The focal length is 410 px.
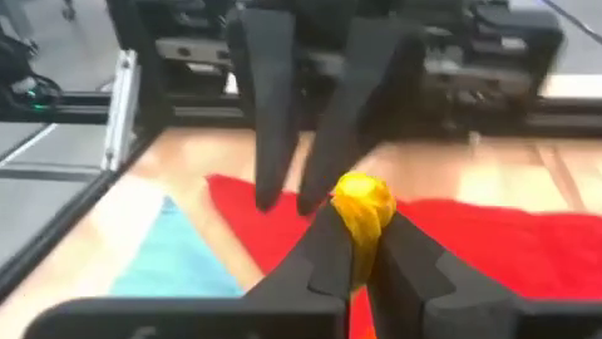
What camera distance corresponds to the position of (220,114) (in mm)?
551

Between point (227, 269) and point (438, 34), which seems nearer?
point (438, 34)

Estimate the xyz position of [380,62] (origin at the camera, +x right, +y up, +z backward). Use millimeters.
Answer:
(30, 41, -153)

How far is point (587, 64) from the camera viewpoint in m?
2.566

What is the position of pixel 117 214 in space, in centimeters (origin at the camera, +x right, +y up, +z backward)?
(-18.6, -4.5, -42.1)

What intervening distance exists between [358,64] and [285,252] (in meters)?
0.224

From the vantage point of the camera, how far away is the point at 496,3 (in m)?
0.171

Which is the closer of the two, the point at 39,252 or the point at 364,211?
the point at 364,211

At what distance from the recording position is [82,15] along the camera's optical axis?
12.981 feet

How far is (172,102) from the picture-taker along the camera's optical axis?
0.567m

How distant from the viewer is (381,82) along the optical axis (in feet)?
0.498

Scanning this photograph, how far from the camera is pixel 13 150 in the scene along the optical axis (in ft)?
7.510

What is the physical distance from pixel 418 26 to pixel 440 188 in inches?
10.86

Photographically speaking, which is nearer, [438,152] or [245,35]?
[245,35]

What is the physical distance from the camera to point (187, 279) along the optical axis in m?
0.336

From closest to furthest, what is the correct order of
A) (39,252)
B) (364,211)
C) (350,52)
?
1. (364,211)
2. (350,52)
3. (39,252)

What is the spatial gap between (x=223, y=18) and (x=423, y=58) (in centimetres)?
9.7

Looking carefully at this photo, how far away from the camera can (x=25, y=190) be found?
6.418 feet

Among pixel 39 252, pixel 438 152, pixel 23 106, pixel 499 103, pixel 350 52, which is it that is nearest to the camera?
pixel 350 52

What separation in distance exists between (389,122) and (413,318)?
11.6 cm

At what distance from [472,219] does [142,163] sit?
0.374 meters

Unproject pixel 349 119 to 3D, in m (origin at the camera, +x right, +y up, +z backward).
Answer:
(0.017, 0.018, -0.144)

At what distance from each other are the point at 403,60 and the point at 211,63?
4.01 inches
